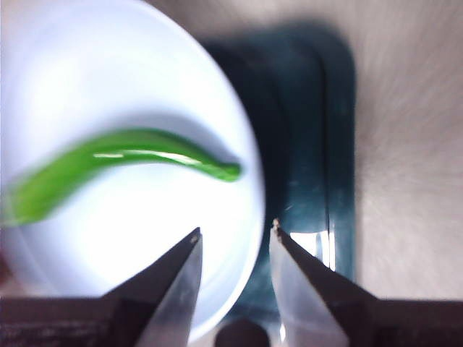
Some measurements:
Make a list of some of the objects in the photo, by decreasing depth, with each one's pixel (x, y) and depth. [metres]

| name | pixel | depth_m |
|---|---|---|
| green chili pepper | [32, 199] | 0.207 |
| white plate | [73, 71] | 0.203 |
| dark green tray | [294, 83] | 0.157 |

